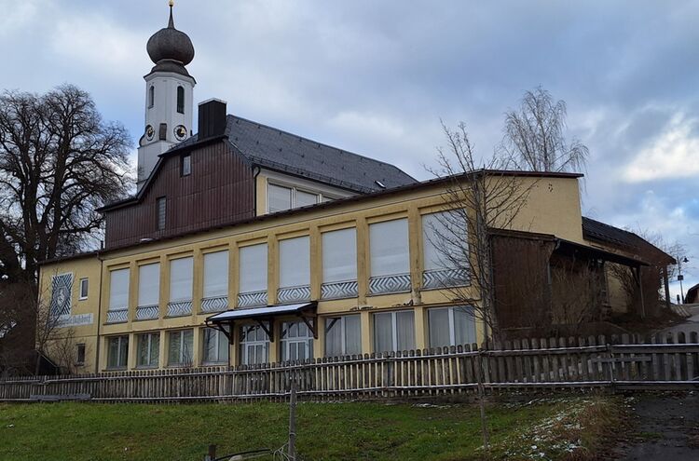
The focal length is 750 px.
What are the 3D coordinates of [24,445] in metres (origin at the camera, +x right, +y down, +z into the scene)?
(-6.41, 4.25, 14.76)

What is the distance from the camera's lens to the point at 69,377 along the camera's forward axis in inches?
1034

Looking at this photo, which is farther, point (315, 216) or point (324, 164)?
point (324, 164)

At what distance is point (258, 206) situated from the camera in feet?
106

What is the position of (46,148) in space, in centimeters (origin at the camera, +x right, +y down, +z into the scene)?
(-1819, -492, 4484)

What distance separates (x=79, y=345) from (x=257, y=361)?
11744 mm

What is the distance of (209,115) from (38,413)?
1921cm

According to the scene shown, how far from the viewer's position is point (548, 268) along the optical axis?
20359mm

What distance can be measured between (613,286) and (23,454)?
22340 mm

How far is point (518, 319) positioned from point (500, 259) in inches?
75.6

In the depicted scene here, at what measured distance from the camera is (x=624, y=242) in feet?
102

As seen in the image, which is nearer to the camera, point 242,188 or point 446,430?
point 446,430

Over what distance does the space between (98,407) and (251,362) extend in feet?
25.2

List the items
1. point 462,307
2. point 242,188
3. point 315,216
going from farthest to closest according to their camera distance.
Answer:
point 242,188
point 315,216
point 462,307

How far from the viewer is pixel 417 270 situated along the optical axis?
23188 millimetres

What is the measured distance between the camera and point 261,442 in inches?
472

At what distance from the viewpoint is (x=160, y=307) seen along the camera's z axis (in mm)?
31328

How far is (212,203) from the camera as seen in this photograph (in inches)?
1350

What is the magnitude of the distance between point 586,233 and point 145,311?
1844 centimetres

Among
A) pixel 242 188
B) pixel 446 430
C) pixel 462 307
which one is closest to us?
pixel 446 430

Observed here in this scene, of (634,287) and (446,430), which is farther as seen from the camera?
(634,287)

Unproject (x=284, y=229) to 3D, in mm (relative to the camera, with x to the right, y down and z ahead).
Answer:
(-2358, -34, 27234)

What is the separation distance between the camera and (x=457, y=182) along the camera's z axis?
20859mm
